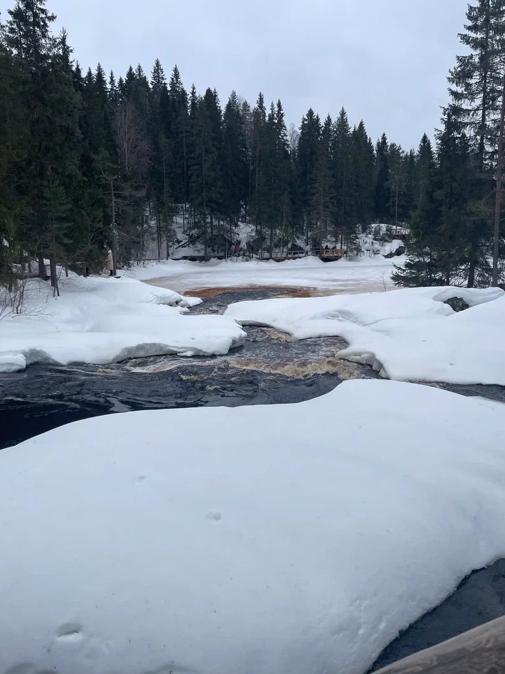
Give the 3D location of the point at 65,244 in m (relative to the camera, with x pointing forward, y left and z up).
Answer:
(18.63, 7.33, 3.61)

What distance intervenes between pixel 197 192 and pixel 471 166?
94.5 ft

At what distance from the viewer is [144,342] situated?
11.0 m

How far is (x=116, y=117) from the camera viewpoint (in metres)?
41.7

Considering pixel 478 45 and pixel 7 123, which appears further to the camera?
pixel 478 45

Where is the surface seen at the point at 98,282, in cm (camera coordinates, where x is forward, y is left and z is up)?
(2000, 648, 230)

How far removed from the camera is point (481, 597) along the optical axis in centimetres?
358

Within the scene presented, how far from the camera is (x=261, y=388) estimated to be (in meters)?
8.67

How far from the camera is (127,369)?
32.6ft

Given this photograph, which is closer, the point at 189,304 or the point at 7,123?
the point at 7,123

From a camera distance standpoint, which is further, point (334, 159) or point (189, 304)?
point (334, 159)

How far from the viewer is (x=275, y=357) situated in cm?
1064

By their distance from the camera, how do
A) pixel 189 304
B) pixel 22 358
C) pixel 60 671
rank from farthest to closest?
pixel 189 304
pixel 22 358
pixel 60 671

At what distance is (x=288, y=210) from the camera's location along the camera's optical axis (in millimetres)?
47843

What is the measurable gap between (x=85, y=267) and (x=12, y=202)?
5.97 meters

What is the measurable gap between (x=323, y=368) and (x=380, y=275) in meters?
25.7

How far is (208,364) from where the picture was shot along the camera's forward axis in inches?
401

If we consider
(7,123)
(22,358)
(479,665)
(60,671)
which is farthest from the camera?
(7,123)

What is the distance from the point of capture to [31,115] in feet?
59.0

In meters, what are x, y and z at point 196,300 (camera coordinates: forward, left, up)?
(20.26, 2.38, 1.56)

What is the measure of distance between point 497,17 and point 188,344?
19.2m

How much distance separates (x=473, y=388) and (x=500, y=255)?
14579 millimetres

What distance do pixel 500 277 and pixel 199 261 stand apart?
2949 centimetres
